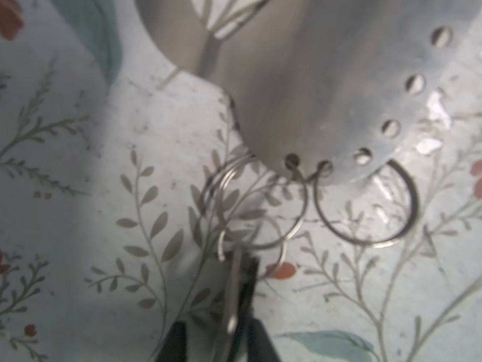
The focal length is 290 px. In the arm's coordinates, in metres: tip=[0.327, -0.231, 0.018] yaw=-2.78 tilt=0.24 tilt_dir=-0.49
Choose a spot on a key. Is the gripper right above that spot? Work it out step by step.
Key: pixel (232, 301)
Going straight down, the gripper lands at: (214, 324)
Gap right in the picture ~ 0.007 m
Gap up in the picture ~ 0.016 m
Picture right, in the arm's axes = (cos(yaw), sin(yaw)) = (cos(-2.78), sin(-2.78)) = (-0.935, -0.354)
Picture up, in the arm's axes = (-sin(yaw), cos(yaw)) = (0.354, -0.935)
Move = gap right * picture right + gap up * picture up = 0.007 * (-0.935, -0.354) + 0.016 * (0.354, -0.935) = (-0.001, -0.017) m
New position = tip + move = (0.327, -0.231) + (-0.001, -0.017) = (0.326, -0.248) m
Length of the move = sqrt((-0.001)**2 + (-0.017)**2) = 0.017 m
Lined up (within 0.02 m)? 0.017 < 0.02, so yes
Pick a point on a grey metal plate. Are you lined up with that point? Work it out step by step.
Grey metal plate: pixel (327, 64)
Going straight down, the gripper lands at: (214, 324)
Gap right in the picture ~ 0.029 m
Gap up in the picture ~ 0.080 m
Picture right, in the arm's axes = (cos(yaw), sin(yaw)) = (cos(-2.78), sin(-2.78)) = (-0.935, -0.354)
Picture up, in the arm's axes = (-sin(yaw), cos(yaw)) = (0.354, -0.935)
Move = gap right * picture right + gap up * picture up = 0.029 * (-0.935, -0.354) + 0.080 * (0.354, -0.935) = (0.001, -0.085) m
New position = tip + move = (0.327, -0.231) + (0.001, -0.085) = (0.328, -0.316) m
Length of the move = sqrt(0.001**2 + (-0.085)**2) = 0.085 m
Lined up (within 0.02 m)? 0.085 >= 0.02, so no
